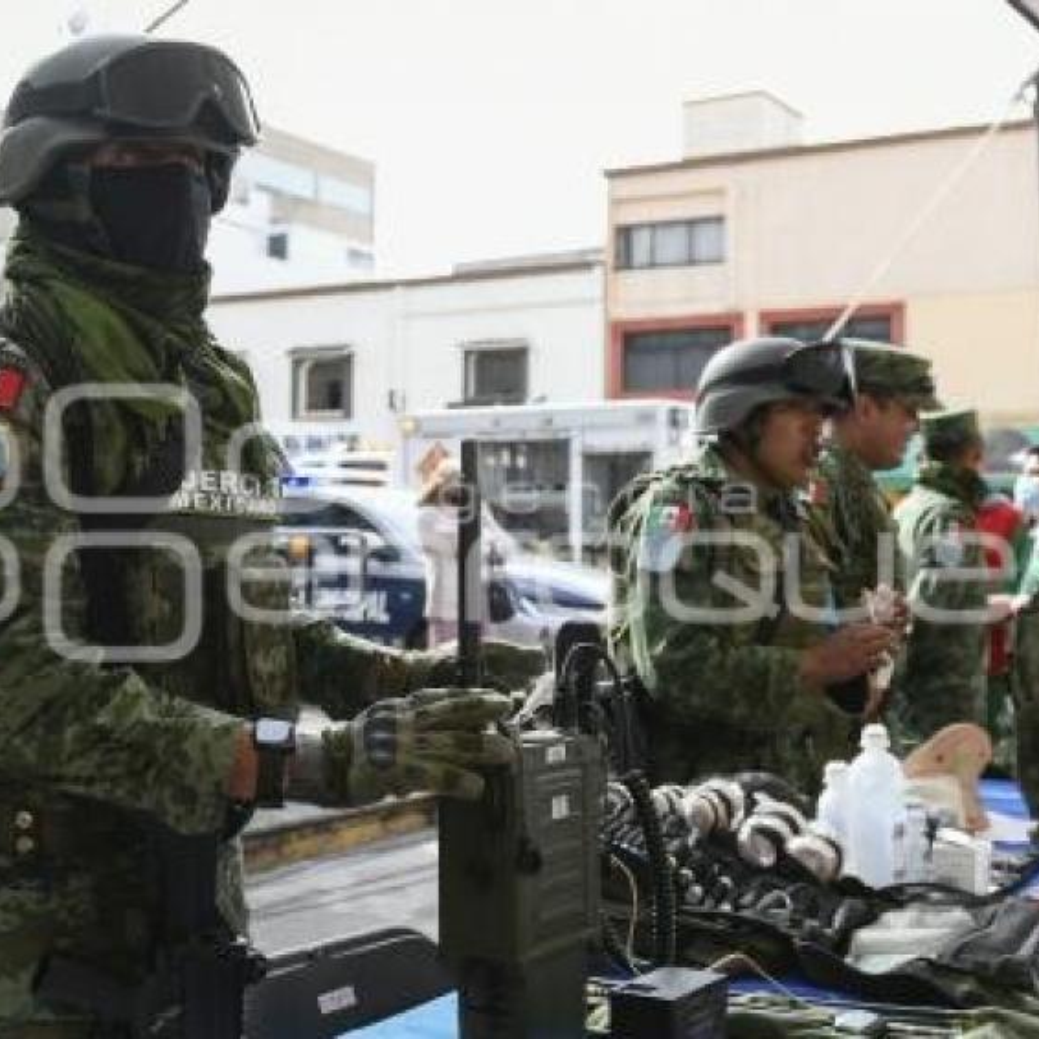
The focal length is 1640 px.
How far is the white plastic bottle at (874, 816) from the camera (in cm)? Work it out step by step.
Endpoints: (881, 724), (872, 887)
Real size ≈ 27.1 cm
Size in pixels = √((881 − 872)² + (887 − 724)²) = 163 px
Depth = focal length × real size / size in pixels = 1640 × 27.1 / 163 = 272.7 cm
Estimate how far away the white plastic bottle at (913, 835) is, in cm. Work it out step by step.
Endpoints: (912, 788), (900, 882)
Real size ≈ 16.1 cm
Size in pixels = √((912 − 900)² + (882 − 788)²) = 95 px
Depth = focal length × real size / size in pixels = 1640 × 16.1 / 95 = 277.9 cm
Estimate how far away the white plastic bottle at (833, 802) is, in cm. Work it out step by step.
Endpoints: (835, 760), (833, 842)
Real size ≈ 13.9 cm
Size in pixels = √((835 − 833)² + (842 − 760)²) = 82 px
Depth = focal length × real size / size in pixels = 1640 × 13.9 / 82 = 278.0 cm
